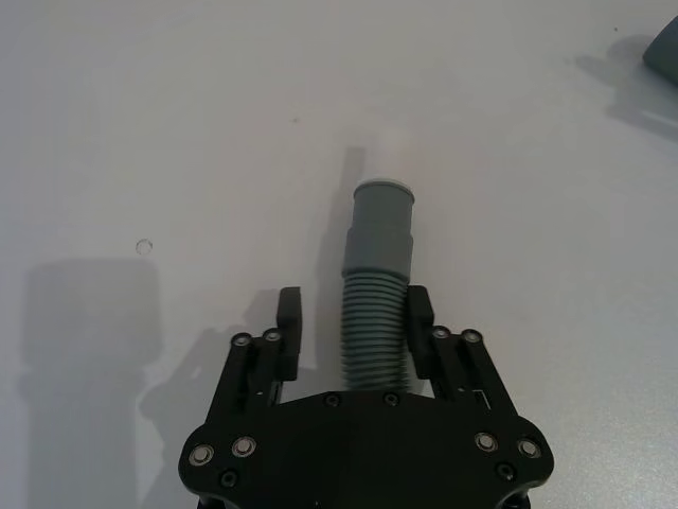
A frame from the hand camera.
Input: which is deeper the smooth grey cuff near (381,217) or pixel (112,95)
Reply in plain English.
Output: As for the smooth grey cuff near (381,217) and pixel (112,95), the farther away is pixel (112,95).
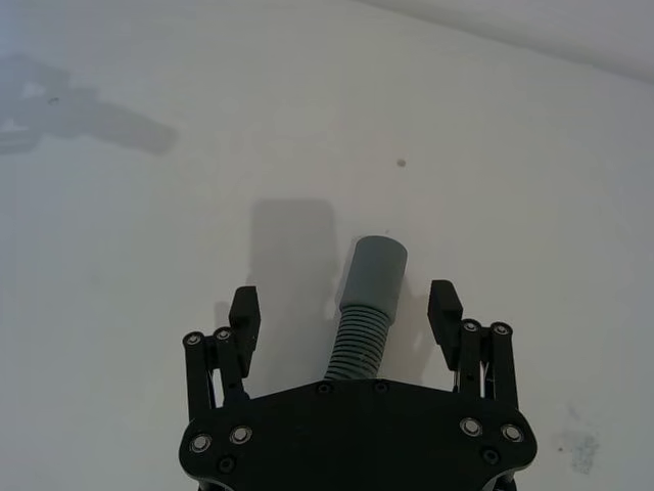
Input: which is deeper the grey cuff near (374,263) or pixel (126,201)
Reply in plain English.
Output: As for the grey cuff near (374,263) and pixel (126,201), the farther away is pixel (126,201).
